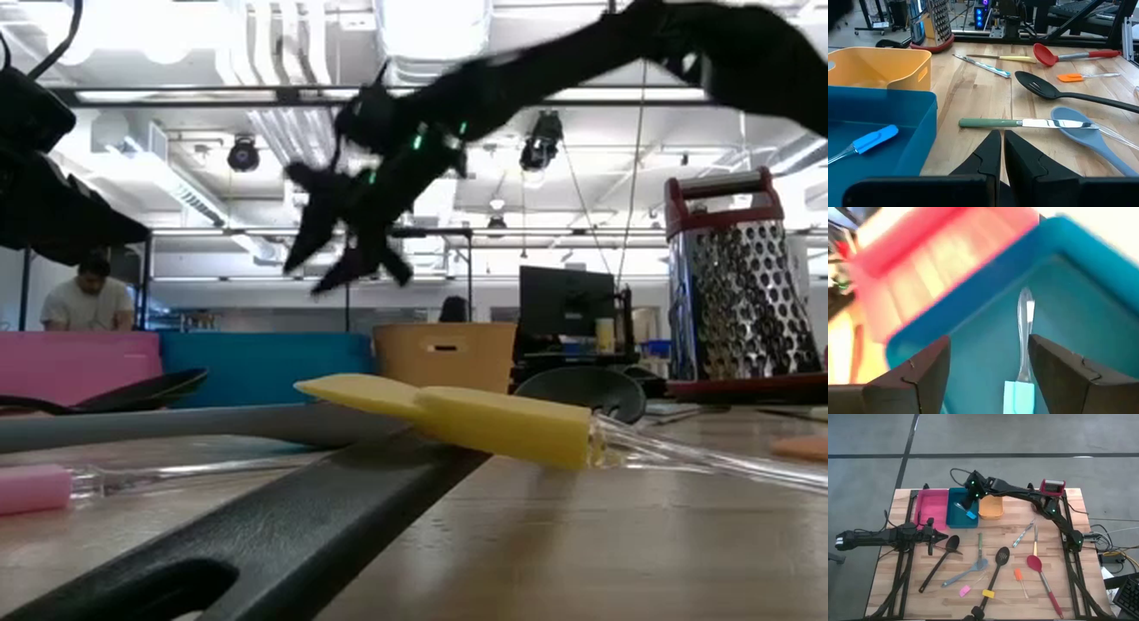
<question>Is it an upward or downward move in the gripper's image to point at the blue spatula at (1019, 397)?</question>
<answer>Down</answer>
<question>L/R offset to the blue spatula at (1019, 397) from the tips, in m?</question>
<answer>0.038 meters to the right</answer>
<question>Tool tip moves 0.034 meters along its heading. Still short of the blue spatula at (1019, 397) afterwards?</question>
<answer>Yes</answer>
